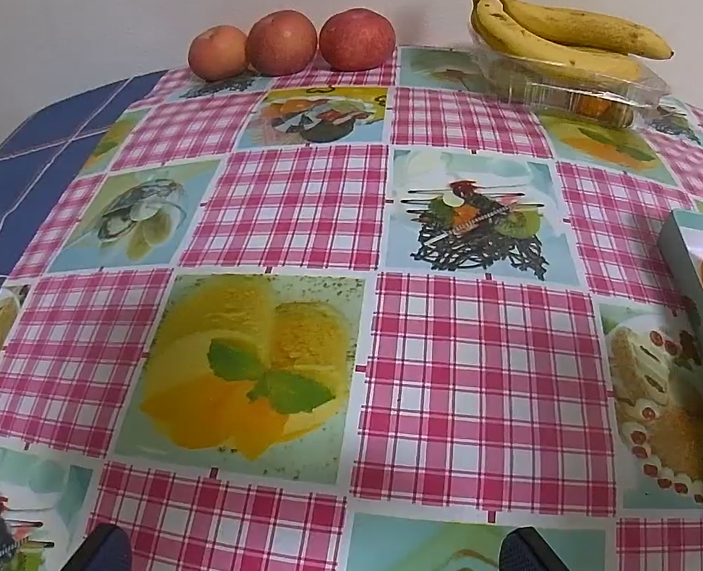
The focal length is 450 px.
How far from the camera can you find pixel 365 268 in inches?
9.96

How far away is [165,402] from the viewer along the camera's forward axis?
20.6cm

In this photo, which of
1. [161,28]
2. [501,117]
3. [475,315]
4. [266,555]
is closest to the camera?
[266,555]

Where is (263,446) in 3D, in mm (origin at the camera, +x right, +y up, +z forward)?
(-40, -72, 188)

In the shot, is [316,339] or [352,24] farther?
[352,24]

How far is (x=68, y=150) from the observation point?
1.393 ft

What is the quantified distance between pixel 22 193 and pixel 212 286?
12.61 inches

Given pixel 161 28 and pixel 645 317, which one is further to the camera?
pixel 161 28

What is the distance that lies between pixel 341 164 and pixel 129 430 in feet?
0.74

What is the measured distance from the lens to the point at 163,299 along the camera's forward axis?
0.823 ft

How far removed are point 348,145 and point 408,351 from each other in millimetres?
186

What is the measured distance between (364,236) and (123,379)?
6.44 inches

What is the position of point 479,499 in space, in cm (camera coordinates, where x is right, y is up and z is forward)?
(5.6, -8.7, 16.6)

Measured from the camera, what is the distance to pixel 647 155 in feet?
1.08

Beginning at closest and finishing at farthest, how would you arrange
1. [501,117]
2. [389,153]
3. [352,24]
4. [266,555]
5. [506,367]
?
[266,555] → [506,367] → [389,153] → [501,117] → [352,24]

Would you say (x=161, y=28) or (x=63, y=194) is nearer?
(x=63, y=194)

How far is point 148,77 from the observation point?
0.53m

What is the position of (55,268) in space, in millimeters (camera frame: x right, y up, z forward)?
(-222, 26, 286)

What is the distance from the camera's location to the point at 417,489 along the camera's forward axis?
17.1 centimetres

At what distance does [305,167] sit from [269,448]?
21.0 centimetres

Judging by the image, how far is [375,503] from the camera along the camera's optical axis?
16.8cm

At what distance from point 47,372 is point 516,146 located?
0.37 m

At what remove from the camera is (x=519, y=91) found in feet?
1.20
